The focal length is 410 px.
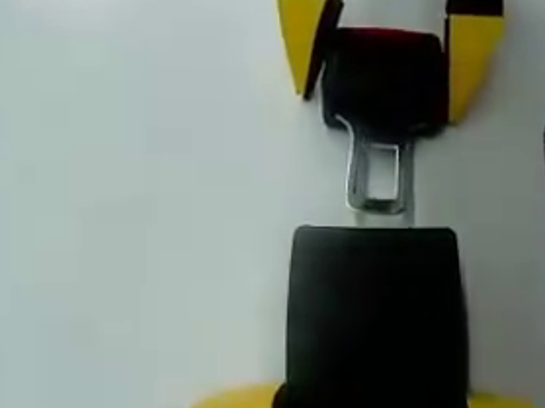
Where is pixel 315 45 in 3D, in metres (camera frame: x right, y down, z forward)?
(0.016, -0.066, 0.164)

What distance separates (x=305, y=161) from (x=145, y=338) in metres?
0.092

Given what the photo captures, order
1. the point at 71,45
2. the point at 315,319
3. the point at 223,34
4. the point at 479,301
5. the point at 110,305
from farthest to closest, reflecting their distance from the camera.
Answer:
1. the point at 71,45
2. the point at 223,34
3. the point at 110,305
4. the point at 479,301
5. the point at 315,319

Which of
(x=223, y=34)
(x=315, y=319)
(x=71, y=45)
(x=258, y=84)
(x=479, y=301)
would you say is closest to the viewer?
(x=315, y=319)

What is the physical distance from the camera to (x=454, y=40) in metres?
0.138

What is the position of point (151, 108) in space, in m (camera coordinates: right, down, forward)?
(-0.061, -0.046, 0.195)

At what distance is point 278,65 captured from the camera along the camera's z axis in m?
0.194

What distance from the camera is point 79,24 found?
255mm

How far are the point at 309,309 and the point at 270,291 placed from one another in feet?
0.118

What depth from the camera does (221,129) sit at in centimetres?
18.0

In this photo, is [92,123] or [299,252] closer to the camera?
[299,252]

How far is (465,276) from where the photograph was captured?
0.427ft

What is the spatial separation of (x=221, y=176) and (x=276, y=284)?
0.168 ft

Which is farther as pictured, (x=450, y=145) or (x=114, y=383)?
(x=450, y=145)

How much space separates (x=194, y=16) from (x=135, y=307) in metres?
0.170

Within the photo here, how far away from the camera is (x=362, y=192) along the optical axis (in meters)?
0.152

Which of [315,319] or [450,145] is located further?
[450,145]

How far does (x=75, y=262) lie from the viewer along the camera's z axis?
16.1 cm

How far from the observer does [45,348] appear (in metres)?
0.145

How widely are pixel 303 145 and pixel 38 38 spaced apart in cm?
23.9

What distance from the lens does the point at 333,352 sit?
0.326 ft

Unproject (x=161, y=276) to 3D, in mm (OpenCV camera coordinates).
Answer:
(-43, 27, 151)

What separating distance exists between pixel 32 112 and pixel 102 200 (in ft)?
0.323
